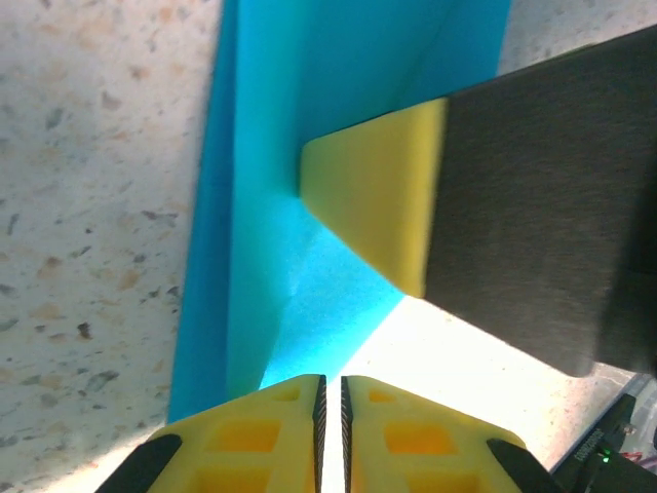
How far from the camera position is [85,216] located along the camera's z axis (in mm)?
72

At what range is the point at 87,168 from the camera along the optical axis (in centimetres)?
7.0

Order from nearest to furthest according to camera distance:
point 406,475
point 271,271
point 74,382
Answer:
point 406,475 → point 74,382 → point 271,271

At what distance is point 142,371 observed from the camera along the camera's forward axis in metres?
0.086

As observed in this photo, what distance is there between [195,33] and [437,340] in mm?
131

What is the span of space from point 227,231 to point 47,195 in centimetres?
3.4

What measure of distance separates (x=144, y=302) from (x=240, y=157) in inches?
1.43

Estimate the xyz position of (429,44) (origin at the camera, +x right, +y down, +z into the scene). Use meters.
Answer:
(0.028, -0.056, 0.111)

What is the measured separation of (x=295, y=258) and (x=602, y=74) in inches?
2.84

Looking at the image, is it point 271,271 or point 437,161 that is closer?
point 437,161

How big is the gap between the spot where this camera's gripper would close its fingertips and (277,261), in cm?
3.4

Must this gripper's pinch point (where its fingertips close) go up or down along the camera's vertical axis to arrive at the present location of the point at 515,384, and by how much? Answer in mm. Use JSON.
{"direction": "down", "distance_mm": 42}

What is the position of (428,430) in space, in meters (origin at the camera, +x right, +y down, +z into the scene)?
(0.018, 0.032, 0.070)

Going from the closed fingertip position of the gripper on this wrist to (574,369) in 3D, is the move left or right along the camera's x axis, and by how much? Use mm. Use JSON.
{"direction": "right", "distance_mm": 40}

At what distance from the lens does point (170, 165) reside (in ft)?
0.257

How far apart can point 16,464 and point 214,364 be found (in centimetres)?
4.0

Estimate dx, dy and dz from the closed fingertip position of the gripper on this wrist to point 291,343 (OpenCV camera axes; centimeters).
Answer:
(-1.2, -0.7, 1.7)

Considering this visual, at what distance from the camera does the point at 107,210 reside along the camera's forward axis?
0.242 feet

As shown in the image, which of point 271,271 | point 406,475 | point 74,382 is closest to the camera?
point 406,475

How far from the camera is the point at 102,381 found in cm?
8.1

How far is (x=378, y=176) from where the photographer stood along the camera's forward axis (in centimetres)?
7.4

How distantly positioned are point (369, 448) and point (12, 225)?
6.8cm

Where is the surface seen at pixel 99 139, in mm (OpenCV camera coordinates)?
(-40, -19, 70)

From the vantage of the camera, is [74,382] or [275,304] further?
[275,304]

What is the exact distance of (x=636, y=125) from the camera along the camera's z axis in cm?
5.2

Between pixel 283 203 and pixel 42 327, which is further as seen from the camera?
pixel 283 203

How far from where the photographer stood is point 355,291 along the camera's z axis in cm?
12.0
